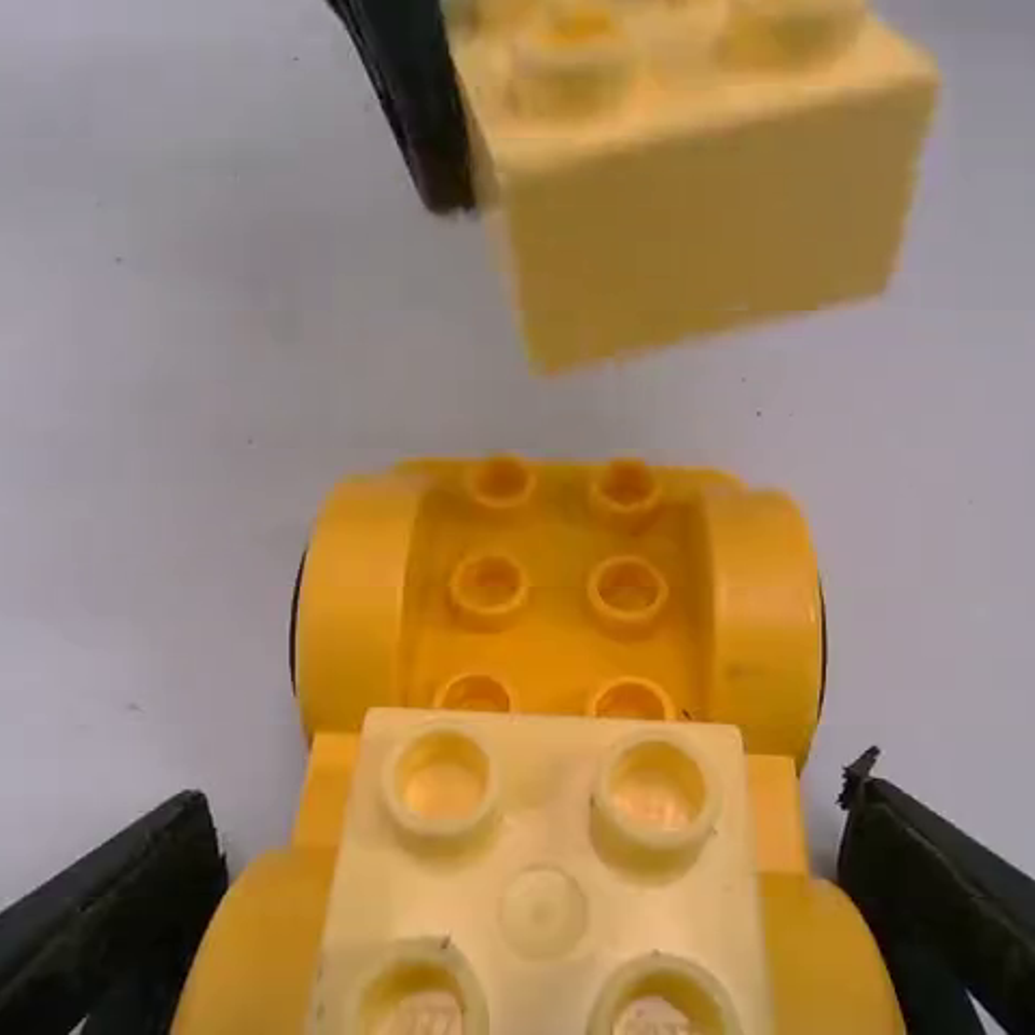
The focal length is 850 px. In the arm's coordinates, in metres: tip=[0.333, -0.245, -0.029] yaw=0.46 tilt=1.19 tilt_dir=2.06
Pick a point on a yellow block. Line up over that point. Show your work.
Yellow block: pixel (544, 917)
Spot straight below the gripper: (529, 831)
Offset right in the image ≈ 0.003 m
Offset up in the image ≈ -0.018 m
Image right, in the arm's axes = (cos(yaw), sin(yaw)) = (cos(0.46), sin(0.46)) = (0.896, 0.444)
Image up, in the arm's axes = (-sin(yaw), cos(yaw)) = (-0.444, 0.896)
Move = offset right * image right + offset up * image up = 0.003 * (0.896, 0.444) + (-0.018) * (-0.444, 0.896) = (0.011, -0.015) m
Target = tip + move = (0.333, -0.245) + (0.011, -0.015) = (0.344, -0.260) m
Length of the move = sqrt(0.011^2 + (-0.015)^2) = 0.019 m
Lined up before the move (within 0.02 m)? 0.019 < 0.02, so yes
